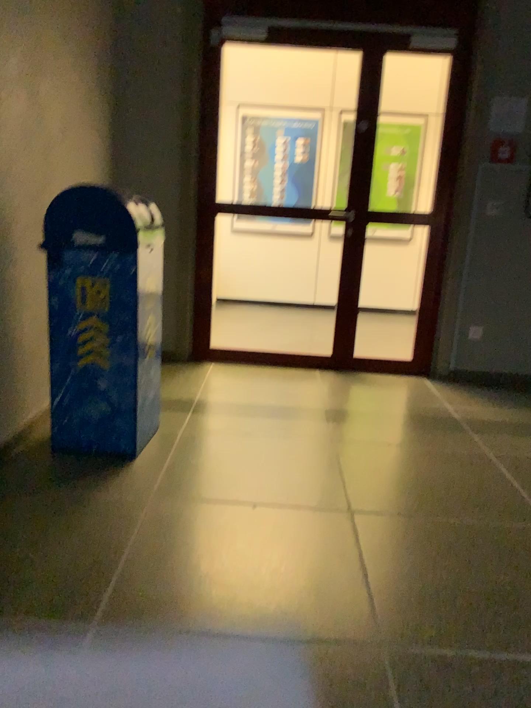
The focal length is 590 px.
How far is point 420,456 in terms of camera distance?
2719 mm

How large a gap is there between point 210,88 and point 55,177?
4.67ft

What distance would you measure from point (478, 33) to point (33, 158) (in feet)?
9.37

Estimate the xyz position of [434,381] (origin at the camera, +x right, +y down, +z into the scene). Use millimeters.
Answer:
(1153, 241, 3982)

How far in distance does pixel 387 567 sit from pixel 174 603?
0.66 metres

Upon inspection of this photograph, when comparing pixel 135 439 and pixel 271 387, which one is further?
pixel 271 387

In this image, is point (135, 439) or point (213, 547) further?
point (135, 439)

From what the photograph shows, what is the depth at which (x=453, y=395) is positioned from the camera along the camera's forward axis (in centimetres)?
375

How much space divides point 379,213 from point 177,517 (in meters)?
2.67

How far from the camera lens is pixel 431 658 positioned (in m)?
1.44

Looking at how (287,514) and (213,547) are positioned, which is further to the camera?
(287,514)

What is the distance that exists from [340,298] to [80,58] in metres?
2.13

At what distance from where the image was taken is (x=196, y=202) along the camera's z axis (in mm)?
3875

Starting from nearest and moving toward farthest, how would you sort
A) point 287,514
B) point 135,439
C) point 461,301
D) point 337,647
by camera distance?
point 337,647 → point 287,514 → point 135,439 → point 461,301

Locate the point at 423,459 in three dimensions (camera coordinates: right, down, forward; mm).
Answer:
(727, 517, 2686)

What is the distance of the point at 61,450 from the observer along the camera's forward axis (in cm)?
247

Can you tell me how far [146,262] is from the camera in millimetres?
2443

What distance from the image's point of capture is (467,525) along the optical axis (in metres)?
2.10

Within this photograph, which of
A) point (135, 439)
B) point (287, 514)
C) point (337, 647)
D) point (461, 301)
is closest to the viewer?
point (337, 647)

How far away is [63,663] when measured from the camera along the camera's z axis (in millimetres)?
1351

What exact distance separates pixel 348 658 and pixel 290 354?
113 inches

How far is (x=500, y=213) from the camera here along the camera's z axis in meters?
3.77

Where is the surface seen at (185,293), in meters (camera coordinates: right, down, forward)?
(-0.55, -0.37, 4.07)
